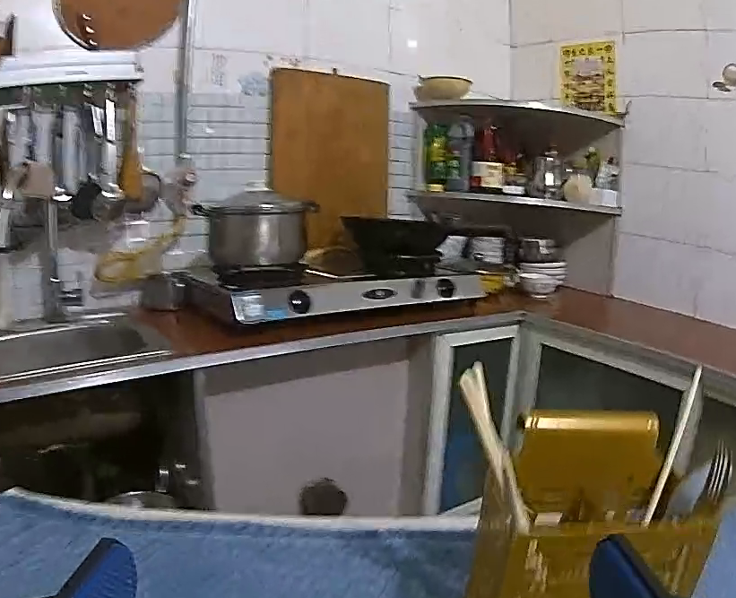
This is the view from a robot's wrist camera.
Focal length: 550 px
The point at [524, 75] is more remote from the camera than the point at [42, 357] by 1.14 meters.
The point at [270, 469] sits 1.20 meters from the camera.
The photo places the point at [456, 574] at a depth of 0.42 meters.
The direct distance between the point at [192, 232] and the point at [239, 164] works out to 0.25 meters.
